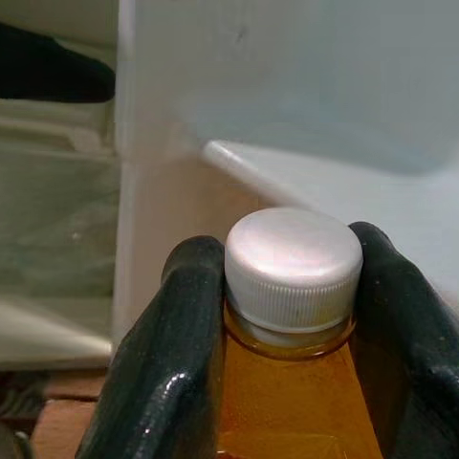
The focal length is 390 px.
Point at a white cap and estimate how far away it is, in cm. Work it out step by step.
Position in the image: (292, 263)
Endpoints: (224, 256), (356, 285)
Span in the image = sqrt((356 - 224)^2 + (285 - 256)^2) = 135 px
Real span ≈ 2.6 cm
Depth = focal length * real span / span in the image = 390 * 2.6 / 135 = 7.5 cm
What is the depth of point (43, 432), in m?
0.43
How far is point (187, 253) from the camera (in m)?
0.08
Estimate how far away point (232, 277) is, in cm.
7.4
